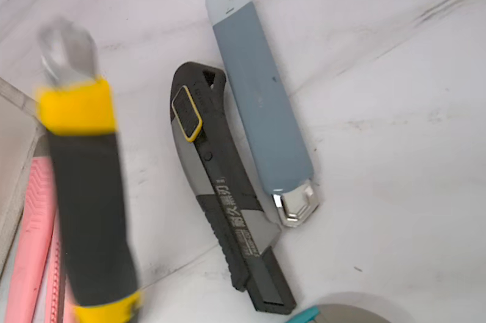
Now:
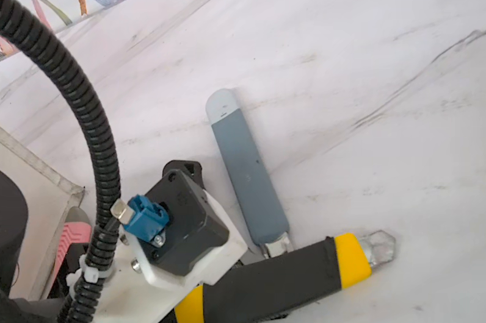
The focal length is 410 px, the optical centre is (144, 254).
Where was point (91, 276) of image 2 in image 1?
moved
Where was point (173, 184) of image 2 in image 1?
moved
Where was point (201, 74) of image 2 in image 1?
out of view
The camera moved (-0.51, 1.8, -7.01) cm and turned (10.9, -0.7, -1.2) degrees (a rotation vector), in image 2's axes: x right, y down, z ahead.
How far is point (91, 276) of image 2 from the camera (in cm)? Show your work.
Match in image 1: it moved, so can't triangulate
Depth by eye ~ 14.6 cm
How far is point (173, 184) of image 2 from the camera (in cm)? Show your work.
Match in image 1: it moved, so can't triangulate
Depth by eye ~ 18.6 cm
